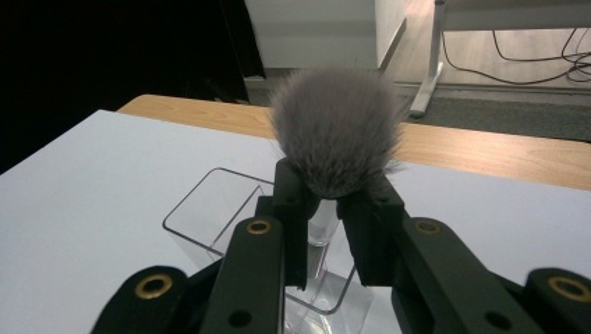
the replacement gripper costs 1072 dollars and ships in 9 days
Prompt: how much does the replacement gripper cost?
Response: the replacement gripper costs 1072 dollars.

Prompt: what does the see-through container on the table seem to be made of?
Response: clear plastic

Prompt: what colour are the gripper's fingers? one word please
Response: black

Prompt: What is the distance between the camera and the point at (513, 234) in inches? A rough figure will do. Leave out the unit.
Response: 10

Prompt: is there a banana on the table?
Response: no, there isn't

